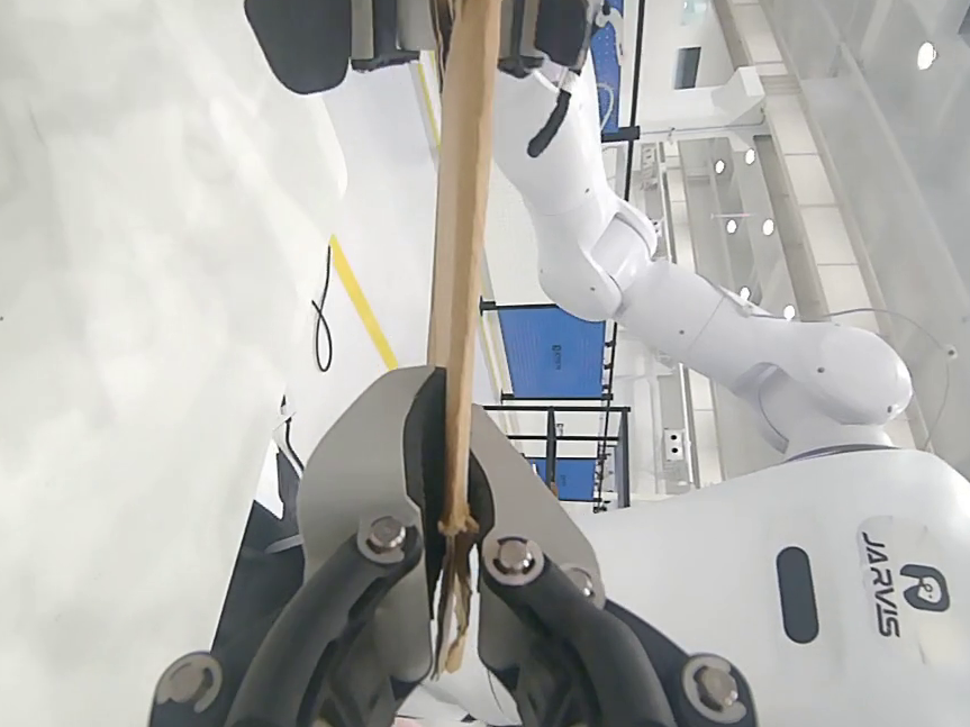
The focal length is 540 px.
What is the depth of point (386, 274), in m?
2.427
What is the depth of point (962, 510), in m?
0.387
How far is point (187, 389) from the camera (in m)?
0.387
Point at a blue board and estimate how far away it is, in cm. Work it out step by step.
Position in the image: (555, 350)
Edge pixels: (506, 351), (603, 353)
Size in pixels = √((603 - 506)² + (353 - 351)²) = 97 px
Physical size ≈ 77.3 cm
Depth = focal length · physical size / size in pixels = 540 · 77.3 / 97 = 430.3 cm
